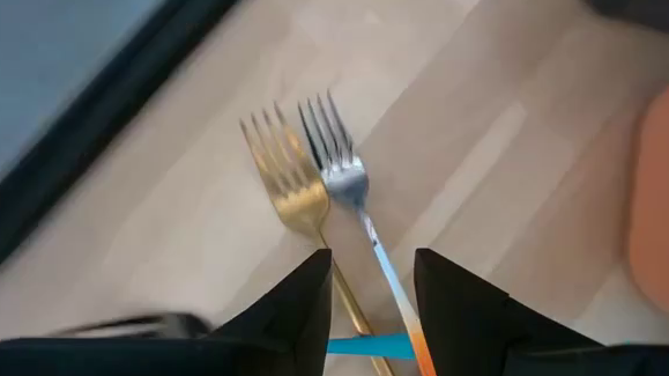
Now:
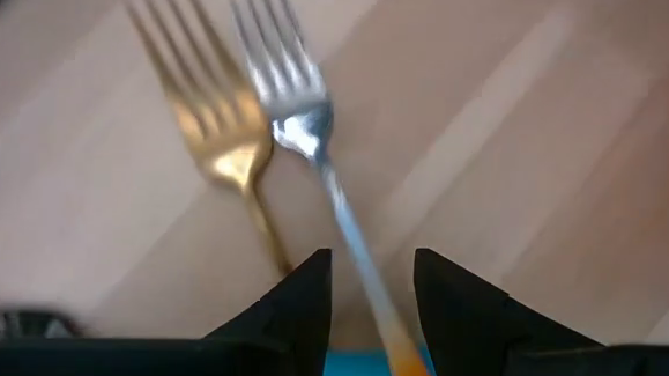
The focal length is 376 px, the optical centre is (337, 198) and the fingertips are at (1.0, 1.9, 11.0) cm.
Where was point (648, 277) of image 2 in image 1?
[576, 284]
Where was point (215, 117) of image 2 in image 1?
[292, 186]
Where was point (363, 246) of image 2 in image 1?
[390, 267]
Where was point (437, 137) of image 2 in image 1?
[438, 192]
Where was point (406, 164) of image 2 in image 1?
[417, 212]
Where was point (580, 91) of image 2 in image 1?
[533, 157]
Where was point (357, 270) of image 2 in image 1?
[388, 284]
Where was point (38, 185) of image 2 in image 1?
[174, 232]
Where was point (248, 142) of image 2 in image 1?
[314, 200]
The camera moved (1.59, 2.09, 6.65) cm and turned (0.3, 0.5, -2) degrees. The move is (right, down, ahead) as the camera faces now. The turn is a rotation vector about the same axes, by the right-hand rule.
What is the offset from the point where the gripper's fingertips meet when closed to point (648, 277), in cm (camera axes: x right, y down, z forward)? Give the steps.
In image 1: (576, 284)
Lens distortion: small
With the camera's turn undone = (576, 284) rotated by (-0.3, -0.5, 2) degrees = (569, 294)
Disparity in x = 569 - 648 = -79 px
Pixels from centre = 569 - 337 = 232 px
Depth = (focal length * move right - pixels from centre * move ahead) / disparity = (376 * 1.59 - 232 * 6.65) / (-79) = (597.84 - 1542.8) / (-79) = -944.96 / (-79) = 12.0 cm
Right of the camera ≈ 10.1 cm
Down from the camera ≈ 2.5 cm
From the fingertips = (right, down, depth) - fingertips = (10.1, 2.5, 12.0) - (1.0, 1.9, 11.0) = (9.1, 0.6, 1.0) cm
Would the fingertips close on that exact spot? no
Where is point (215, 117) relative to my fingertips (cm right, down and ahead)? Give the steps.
In image 1: (292, 186)
Lens distortion: small
With the camera's turn undone = (292, 186) rotated by (-0.3, -0.5, 2) degrees = (289, 186)
Disparity in x = 289 - 215 = 74 px
Pixels from centre = 289 - 337 = -48 px
Depth = (focal length * move right - pixels from centre * move ahead) / disparity = (376 * 1.59 - (-48) * 6.65) / 74 = (597.84 - (-319.2)) / 74 = 917.04 / 74 = 12.4 cm
Right of the camera = (x - centre x) * depth / focal length = (215 - 337) * 12.4 / 376 = -4.0 cm
Down from the camera = (y - centre y) * depth / focal length = (117 - 198) * 12.4 / 376 = -2.7 cm
From the fingertips = (right, down, depth) - fingertips = (-4.0, -2.7, 12.4) - (1.0, 1.9, 11.0) = (-5.0, -4.6, 1.4) cm
Would the fingertips close on that exact spot? no
